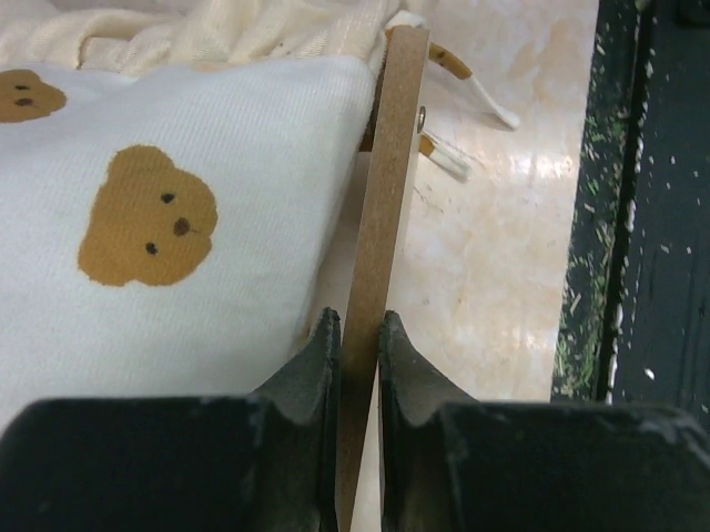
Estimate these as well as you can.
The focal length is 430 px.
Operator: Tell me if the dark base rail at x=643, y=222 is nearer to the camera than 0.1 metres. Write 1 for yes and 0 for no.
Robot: 0
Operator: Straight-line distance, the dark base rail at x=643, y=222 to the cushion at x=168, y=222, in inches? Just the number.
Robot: 10.7
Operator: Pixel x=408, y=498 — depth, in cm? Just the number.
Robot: 6.5
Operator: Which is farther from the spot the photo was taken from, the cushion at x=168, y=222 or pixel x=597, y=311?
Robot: pixel x=597, y=311
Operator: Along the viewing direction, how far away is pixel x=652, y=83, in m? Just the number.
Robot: 0.270
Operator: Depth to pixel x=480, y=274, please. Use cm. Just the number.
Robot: 27.8
